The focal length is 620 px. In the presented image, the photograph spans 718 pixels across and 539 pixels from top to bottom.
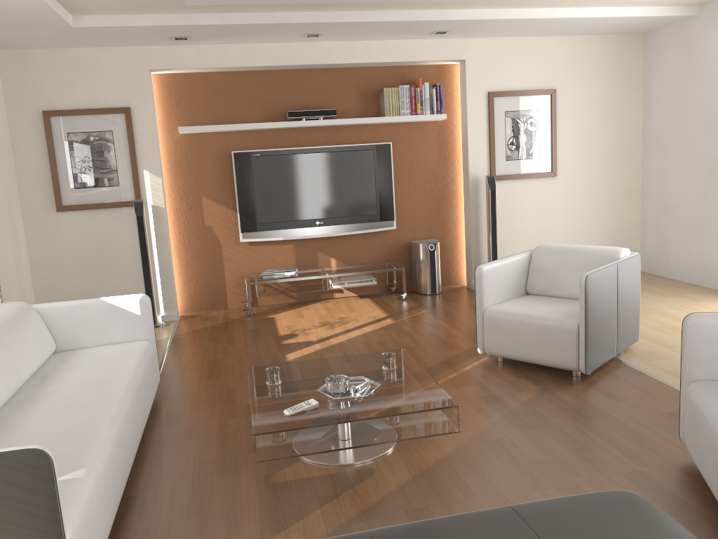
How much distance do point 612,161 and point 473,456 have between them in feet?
15.7

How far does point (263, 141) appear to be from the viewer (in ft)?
20.1

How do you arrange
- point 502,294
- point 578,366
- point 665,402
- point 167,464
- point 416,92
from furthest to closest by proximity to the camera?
point 416,92
point 502,294
point 578,366
point 665,402
point 167,464

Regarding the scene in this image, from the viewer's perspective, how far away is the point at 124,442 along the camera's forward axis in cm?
268

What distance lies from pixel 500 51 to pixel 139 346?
14.9 ft

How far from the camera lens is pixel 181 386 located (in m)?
4.09

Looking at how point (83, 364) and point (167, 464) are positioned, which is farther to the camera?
point (83, 364)

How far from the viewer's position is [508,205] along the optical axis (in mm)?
6467

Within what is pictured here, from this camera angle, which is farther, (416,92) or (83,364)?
(416,92)

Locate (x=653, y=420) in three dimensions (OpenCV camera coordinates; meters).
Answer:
(1.49, 0.76, 3.15)

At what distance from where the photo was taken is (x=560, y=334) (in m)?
3.73

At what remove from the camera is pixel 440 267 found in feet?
21.0

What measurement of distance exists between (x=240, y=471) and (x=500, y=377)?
178 cm

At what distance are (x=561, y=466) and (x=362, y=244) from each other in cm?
399

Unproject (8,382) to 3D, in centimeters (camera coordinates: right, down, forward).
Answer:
(-167, 54, 296)

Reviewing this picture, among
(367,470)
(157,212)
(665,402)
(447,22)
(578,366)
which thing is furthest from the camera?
(157,212)

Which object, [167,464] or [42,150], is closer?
[167,464]

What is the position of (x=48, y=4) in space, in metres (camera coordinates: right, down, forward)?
(-2.02, -1.72, 4.05)

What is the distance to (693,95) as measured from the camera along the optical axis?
231 inches

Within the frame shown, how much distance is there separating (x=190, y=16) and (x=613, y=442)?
420 cm

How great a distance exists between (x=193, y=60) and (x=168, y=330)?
8.03ft

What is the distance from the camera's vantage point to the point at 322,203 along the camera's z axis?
20.4 ft

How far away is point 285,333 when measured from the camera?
522 centimetres
